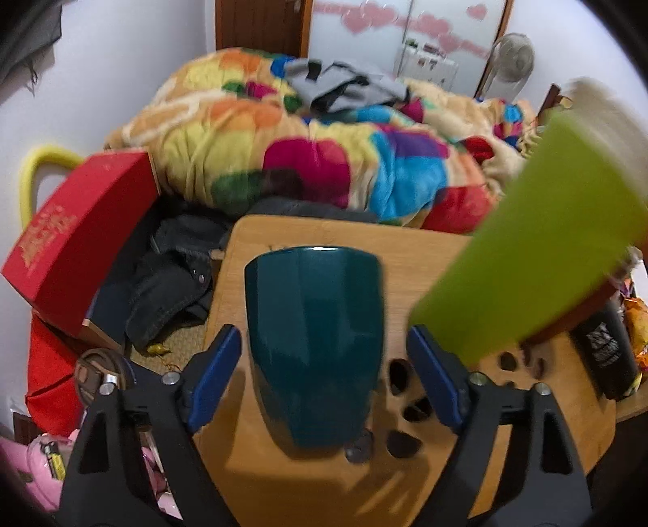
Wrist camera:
Weighing the spot at column 219, row 133 against the spot at column 245, row 369 for camera distance, the nearer is the spot at column 245, row 369.
The range from the camera to the spot at column 299, row 76 is 53.2cm.
Between the spot at column 355, row 130 and the spot at column 268, row 463, the greater distance from the camera belongs to the spot at column 355, row 130.
The distance of the spot at column 253, row 155 from the spot at column 268, row 463 is about 36.0cm.
